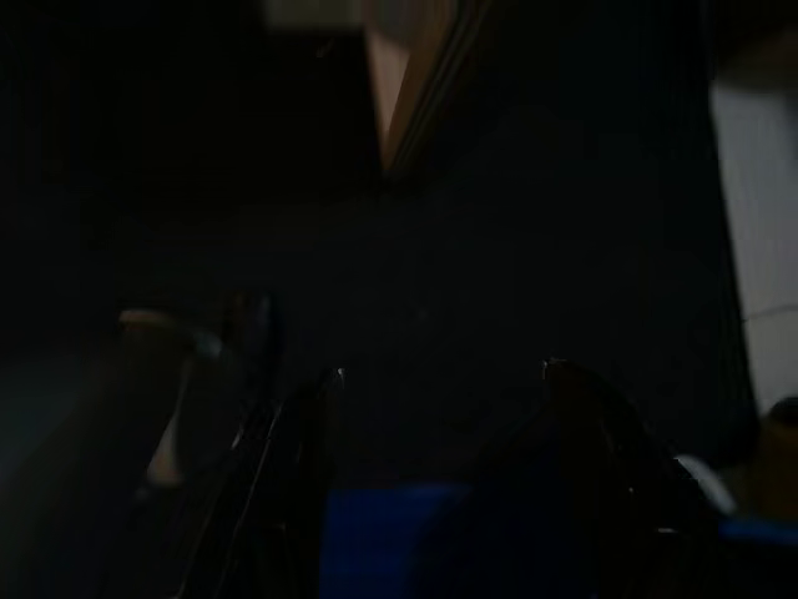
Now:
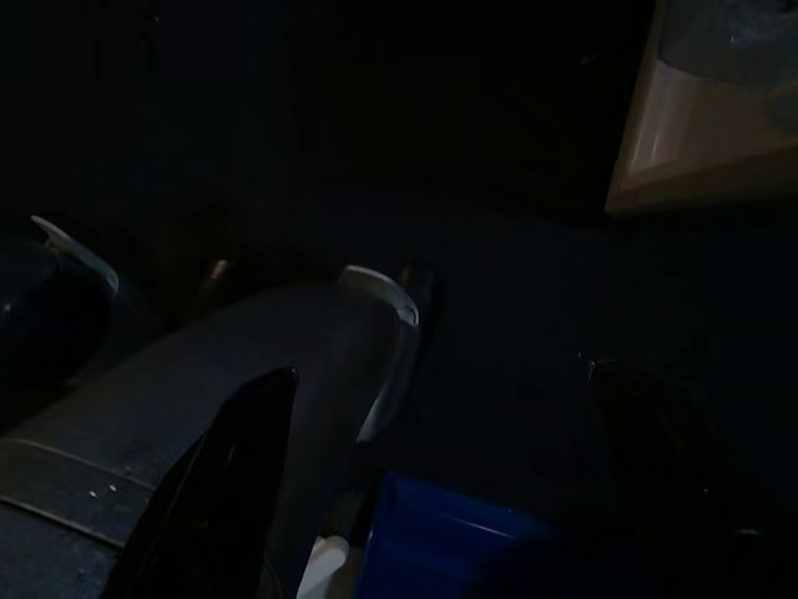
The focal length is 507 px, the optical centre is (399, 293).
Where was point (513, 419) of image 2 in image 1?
[383, 400]
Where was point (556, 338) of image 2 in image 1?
[392, 310]
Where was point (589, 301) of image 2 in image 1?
[407, 265]
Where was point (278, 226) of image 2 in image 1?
[82, 300]
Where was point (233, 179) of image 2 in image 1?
[17, 270]
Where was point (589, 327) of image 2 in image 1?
[417, 289]
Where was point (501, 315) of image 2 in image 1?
[333, 306]
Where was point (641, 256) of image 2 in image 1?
[437, 207]
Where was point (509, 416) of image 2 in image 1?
[378, 398]
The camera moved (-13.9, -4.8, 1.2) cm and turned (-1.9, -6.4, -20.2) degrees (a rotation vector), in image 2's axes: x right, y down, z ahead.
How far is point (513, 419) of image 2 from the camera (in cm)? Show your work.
In image 1: (383, 400)
Lens distortion: small
Without the rotation = (383, 400) rotated by (1.9, 6.4, 20.2) degrees = (406, 381)
Parallax in x = 406 - 513 = -107 px
Pixels from centre = 406 - 399 = 7 px
Depth = (focal length × move right - pixels from centre × move ahead) / parallax = (507 × (-13.9) - 7 × 1.2) / (-107) = (-7047.3 - 8.4) / (-107) = -7055.7 / (-107) = 65.9 cm
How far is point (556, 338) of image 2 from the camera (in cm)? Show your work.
In image 1: (392, 310)
Lens distortion: small
Without the rotation = (392, 310) rotated by (1.9, 6.4, 20.2) degrees = (445, 300)
Parallax in x = 445 - 556 = -111 px
Pixels from centre = 445 - 399 = 46 px
Depth = (focal length × move right - pixels from centre × move ahead) / parallax = (507 × (-13.9) - 46 × 1.2) / (-111) = (-7047.3 - 55.2) / (-111) = -7102.5 / (-111) = 64.0 cm
